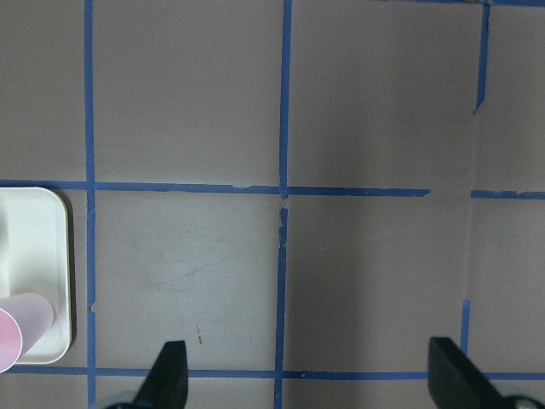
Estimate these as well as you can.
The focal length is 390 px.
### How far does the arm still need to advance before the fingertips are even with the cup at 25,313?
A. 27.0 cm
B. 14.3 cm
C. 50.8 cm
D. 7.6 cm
A. 27.0 cm

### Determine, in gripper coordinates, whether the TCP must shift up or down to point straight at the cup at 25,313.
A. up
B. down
B. down

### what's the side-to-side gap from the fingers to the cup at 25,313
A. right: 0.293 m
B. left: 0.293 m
B. left: 0.293 m

